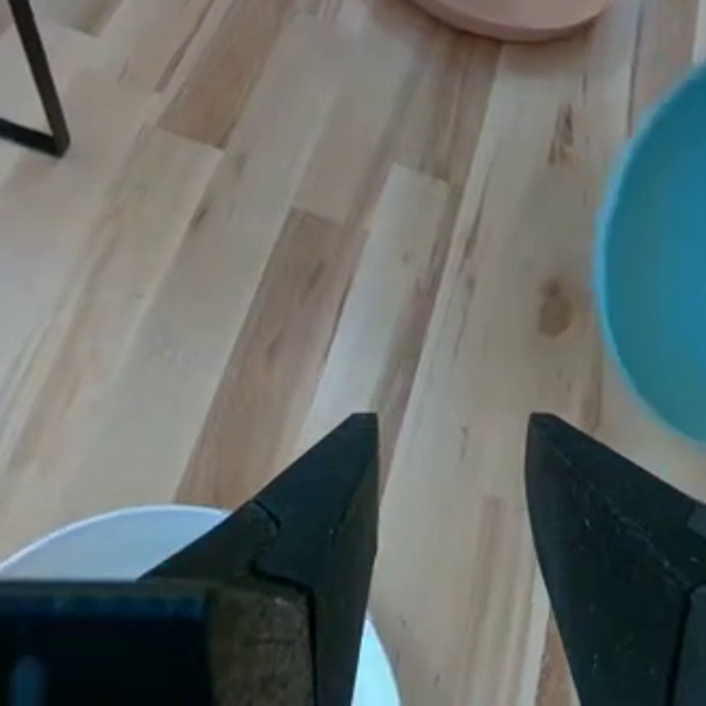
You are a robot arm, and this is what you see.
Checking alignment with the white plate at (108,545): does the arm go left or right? left
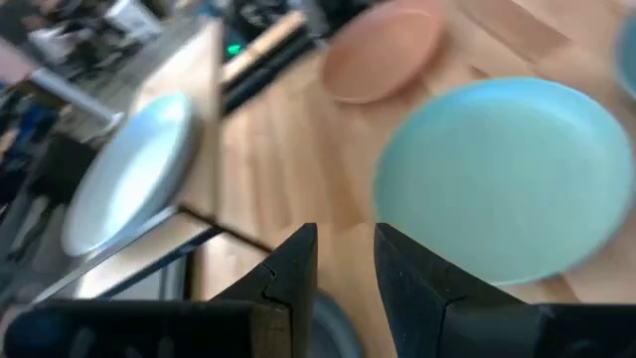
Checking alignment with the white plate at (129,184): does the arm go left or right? left
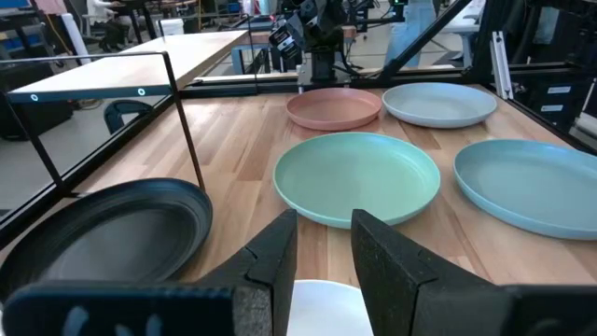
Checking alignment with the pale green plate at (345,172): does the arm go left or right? right
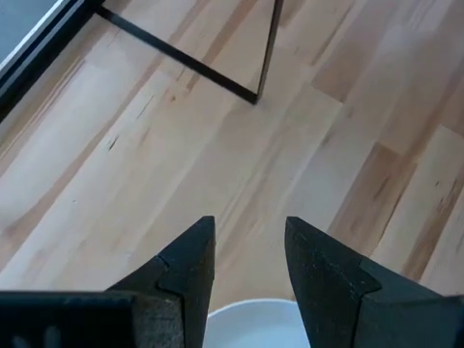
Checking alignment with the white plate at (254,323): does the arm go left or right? right
